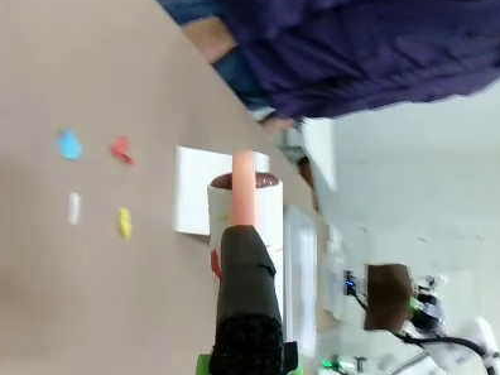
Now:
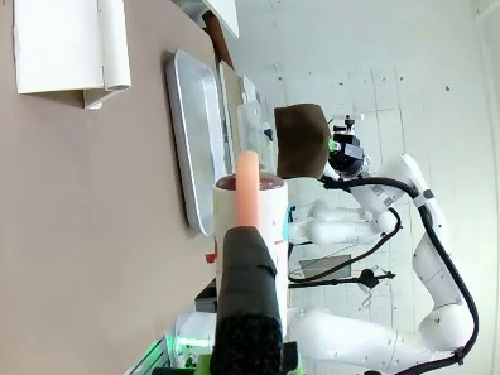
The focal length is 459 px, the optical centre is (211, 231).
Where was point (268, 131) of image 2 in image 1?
[349, 280]
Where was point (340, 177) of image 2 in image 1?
[418, 334]
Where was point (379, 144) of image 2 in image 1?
[457, 306]
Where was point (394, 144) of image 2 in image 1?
[471, 306]
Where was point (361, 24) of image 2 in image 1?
[446, 182]
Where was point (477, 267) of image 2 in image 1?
out of view
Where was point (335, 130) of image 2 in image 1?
[419, 290]
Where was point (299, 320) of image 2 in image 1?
out of view
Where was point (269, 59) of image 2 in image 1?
[356, 211]
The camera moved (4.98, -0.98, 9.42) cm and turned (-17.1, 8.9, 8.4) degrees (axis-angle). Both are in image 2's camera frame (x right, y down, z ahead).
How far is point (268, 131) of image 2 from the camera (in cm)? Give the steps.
Match in image 1: (349, 280)
Lens distortion: small
Corrected for the turn = (349, 280) rotated by (17.1, -8.9, -8.4) degrees = (271, 127)
Disparity in y = 127 - 131 = -4 px, too small to triangulate
Depth ~ 265.8 cm
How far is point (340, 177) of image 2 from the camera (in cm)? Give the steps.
Match in image 1: (418, 334)
Lens distortion: too large to triangulate
Depth ~ 109.3 cm
